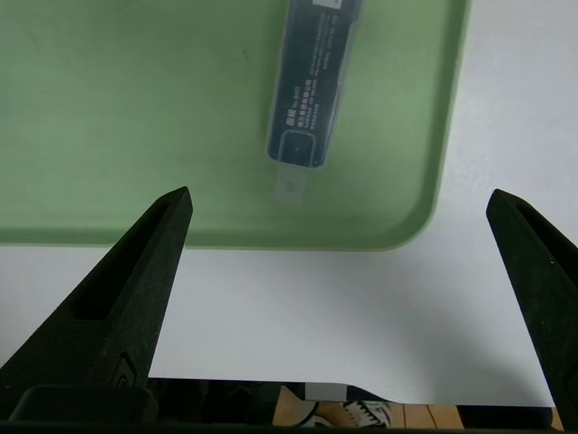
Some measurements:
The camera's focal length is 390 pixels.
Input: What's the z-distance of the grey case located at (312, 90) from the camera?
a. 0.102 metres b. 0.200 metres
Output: b
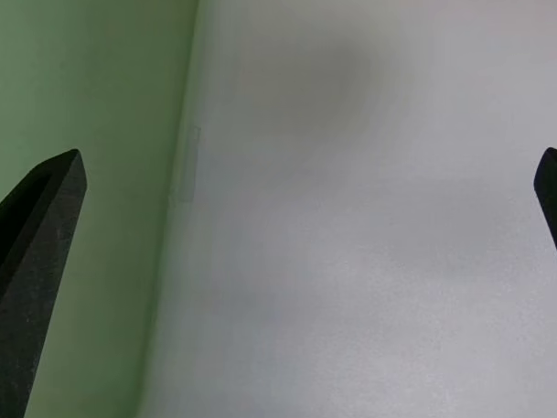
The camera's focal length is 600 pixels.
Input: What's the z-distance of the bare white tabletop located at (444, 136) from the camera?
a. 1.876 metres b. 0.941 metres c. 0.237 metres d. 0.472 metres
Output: c
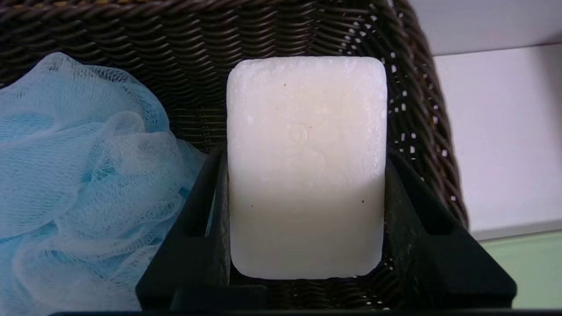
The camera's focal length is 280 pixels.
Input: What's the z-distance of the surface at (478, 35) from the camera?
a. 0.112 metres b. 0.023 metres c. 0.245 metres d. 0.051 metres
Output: c
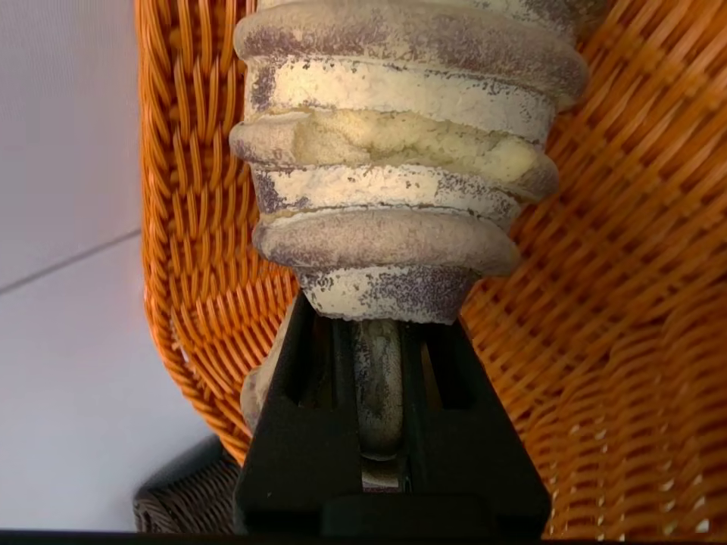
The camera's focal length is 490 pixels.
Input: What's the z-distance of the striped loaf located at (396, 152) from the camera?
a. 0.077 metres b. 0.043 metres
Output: a
